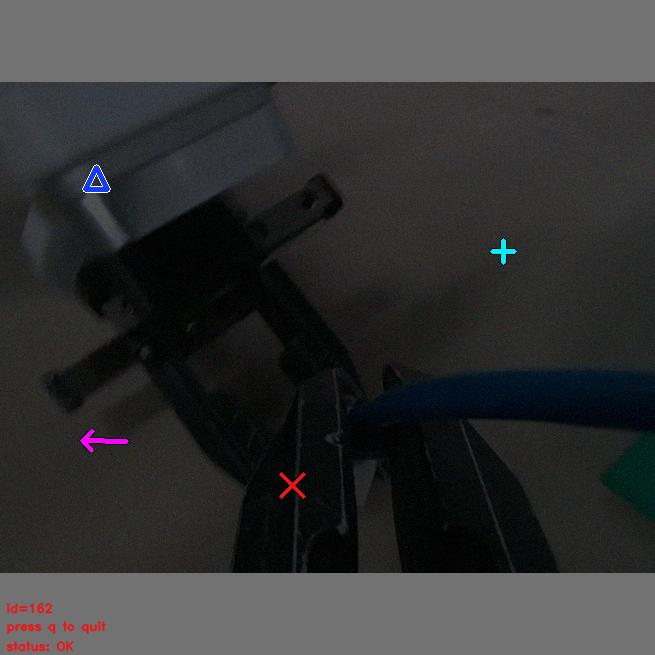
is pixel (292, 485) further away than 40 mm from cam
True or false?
True
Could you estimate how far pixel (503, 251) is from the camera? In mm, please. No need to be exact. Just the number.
199
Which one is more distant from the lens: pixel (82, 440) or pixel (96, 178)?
pixel (82, 440)
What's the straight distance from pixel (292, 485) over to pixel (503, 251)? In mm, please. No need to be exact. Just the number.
166
